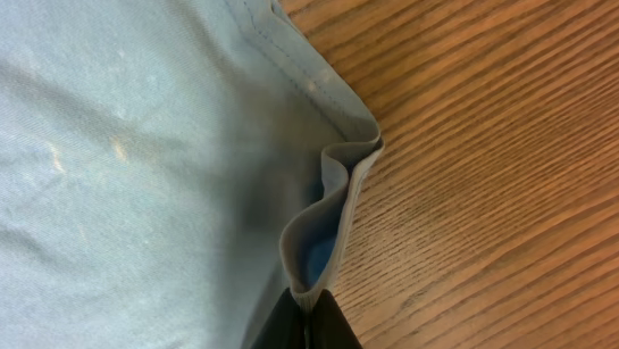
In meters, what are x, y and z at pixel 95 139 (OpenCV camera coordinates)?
(-0.087, -0.014, 0.149)

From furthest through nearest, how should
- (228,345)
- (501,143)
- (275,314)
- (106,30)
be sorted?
(228,345) > (501,143) > (106,30) > (275,314)

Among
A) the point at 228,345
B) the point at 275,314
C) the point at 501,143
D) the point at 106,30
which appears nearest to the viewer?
the point at 275,314

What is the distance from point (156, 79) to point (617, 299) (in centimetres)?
25.5

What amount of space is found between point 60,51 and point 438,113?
15.2 cm

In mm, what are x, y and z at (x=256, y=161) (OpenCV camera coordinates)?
(-23, -5, 157)

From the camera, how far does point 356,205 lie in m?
0.167

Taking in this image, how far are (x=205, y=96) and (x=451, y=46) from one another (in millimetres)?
101

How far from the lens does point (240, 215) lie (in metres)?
0.165

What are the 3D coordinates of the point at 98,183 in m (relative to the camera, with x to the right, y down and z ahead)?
(-0.090, 0.004, 0.155)

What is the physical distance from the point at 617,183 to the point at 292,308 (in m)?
0.181

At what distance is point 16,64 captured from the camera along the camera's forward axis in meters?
0.136

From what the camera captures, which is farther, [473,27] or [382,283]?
[382,283]

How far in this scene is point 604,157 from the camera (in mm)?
171

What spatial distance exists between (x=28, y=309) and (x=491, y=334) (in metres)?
0.234

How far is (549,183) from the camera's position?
17.3 centimetres

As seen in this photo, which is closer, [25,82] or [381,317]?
[25,82]

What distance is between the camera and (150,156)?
0.153m

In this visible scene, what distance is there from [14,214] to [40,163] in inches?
1.08

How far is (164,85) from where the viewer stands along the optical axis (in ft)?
0.471

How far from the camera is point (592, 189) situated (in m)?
0.176

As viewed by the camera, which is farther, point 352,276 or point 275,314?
point 352,276

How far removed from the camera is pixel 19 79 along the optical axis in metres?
0.138
